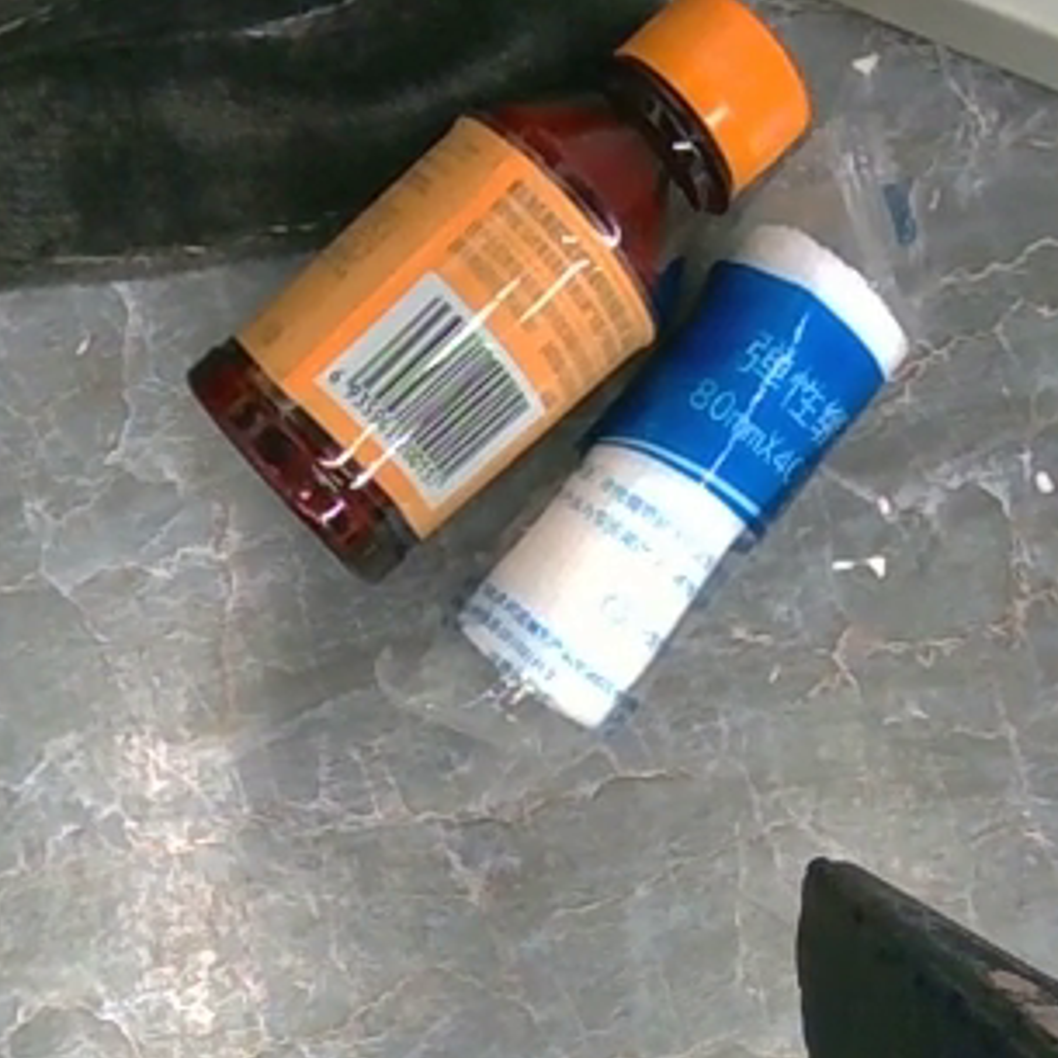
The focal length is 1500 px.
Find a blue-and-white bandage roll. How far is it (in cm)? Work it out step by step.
Pixel: (719, 431)
Edges: (515, 677), (847, 267)
Span in pixels = sqrt((847 - 515)^2 + (677 - 267)^2) = 528 px
True span ≈ 7.9 cm
Depth = focal length * true span / span in pixels = 1500 * 7.9 / 528 = 22.4 cm
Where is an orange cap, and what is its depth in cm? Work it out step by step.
Pixel: (709, 43)
Edges: (664, 7), (787, 148)
Span in pixels = sqrt((787 - 664)^2 + (148 - 7)^2) = 187 px
True span ≈ 2.7 cm
Depth = focal length * true span / span in pixels = 1500 * 2.7 / 187 = 21.7 cm
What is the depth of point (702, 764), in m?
0.26
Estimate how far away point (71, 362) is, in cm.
26.2
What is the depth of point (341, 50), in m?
0.24
